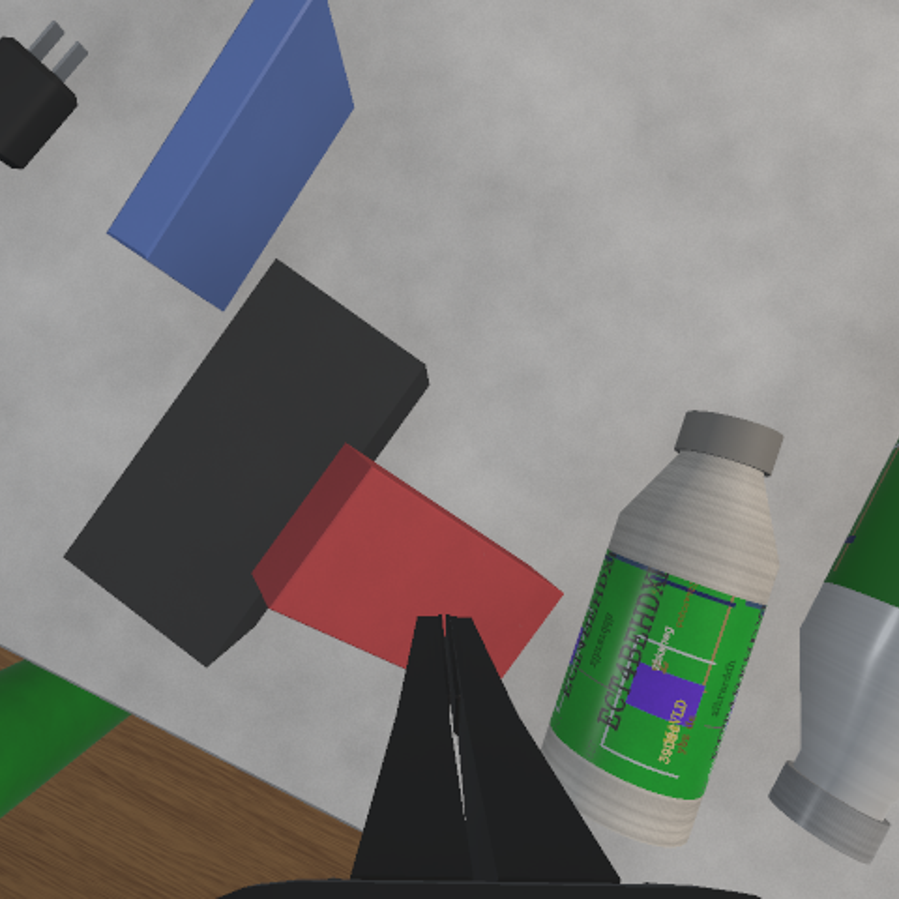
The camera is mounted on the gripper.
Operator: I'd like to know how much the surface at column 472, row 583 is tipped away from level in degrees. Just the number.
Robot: 37
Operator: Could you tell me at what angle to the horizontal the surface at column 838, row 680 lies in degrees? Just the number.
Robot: 67
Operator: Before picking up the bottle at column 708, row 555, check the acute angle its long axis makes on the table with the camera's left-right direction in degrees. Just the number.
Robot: 72
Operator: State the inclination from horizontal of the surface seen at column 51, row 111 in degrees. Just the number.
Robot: 89
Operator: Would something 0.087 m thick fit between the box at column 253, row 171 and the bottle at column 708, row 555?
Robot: yep
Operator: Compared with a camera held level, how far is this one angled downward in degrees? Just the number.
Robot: 89
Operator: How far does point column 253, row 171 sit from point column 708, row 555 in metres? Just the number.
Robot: 0.184
